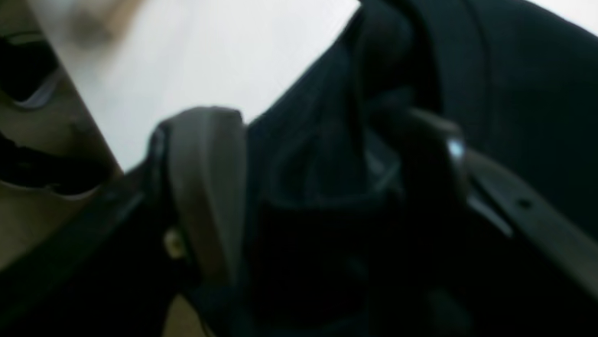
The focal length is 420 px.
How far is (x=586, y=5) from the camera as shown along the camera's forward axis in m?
0.22

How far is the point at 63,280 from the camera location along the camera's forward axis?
0.201 ft

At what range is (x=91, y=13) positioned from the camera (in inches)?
11.66

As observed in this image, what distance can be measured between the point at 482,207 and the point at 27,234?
1.49 m

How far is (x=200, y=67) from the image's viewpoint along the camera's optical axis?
0.856 feet

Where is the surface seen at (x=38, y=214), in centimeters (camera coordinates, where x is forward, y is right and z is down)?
(131.2, -78.8, 14.1)

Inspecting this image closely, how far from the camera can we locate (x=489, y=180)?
8.1cm

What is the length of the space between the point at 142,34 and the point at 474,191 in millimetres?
258

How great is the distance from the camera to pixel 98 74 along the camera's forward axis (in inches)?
10.87

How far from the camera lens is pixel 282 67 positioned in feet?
0.81

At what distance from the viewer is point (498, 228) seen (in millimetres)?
73

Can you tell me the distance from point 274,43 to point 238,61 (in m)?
0.02

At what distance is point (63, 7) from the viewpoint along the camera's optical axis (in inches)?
11.94

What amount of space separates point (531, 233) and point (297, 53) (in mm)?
200

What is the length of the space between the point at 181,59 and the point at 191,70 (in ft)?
0.04

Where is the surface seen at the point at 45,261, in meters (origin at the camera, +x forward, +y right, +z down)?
(0.065, -0.038, 0.014)

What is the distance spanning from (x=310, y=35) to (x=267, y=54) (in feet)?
0.09

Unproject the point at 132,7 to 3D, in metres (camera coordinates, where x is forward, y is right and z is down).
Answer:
(0.290, -0.112, -0.109)
